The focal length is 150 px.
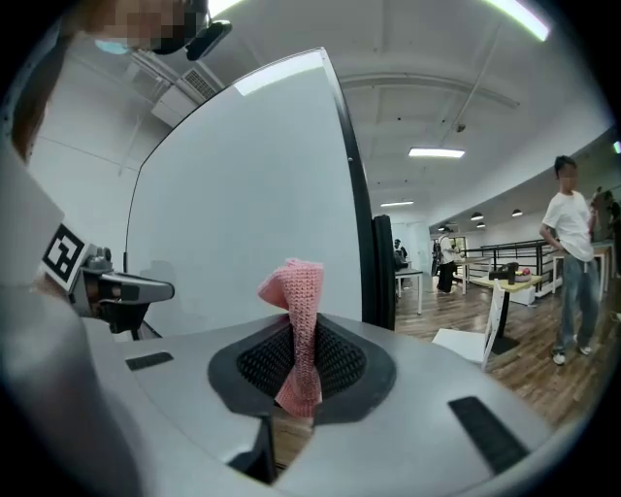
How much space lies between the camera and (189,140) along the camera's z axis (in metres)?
0.354

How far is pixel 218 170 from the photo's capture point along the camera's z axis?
0.939 ft

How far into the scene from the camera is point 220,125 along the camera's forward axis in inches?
12.05

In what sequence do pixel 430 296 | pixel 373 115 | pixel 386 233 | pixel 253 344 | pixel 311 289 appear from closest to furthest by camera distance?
pixel 253 344, pixel 311 289, pixel 386 233, pixel 373 115, pixel 430 296

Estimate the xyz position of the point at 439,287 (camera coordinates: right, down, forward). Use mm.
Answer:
(3818, 1262, 3419)

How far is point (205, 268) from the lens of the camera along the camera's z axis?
27.9 cm

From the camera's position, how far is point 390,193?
4320 mm

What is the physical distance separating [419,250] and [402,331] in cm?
307.9

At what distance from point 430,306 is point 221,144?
398.5 cm

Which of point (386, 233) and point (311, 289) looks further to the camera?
point (386, 233)

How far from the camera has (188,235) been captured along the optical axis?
30.4 centimetres

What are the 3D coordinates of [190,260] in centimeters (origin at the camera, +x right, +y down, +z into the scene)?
(-28.7, 3.7, 29.6)

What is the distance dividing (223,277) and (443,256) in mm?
5082

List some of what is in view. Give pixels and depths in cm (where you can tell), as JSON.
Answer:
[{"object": "person", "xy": [573, 262]}, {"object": "pink cloth", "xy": [299, 309], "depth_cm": 8.9}]

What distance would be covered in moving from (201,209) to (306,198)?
0.853 ft

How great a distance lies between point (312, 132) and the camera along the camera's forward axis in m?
0.224

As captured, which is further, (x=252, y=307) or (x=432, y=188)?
(x=432, y=188)

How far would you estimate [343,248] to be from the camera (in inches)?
7.87
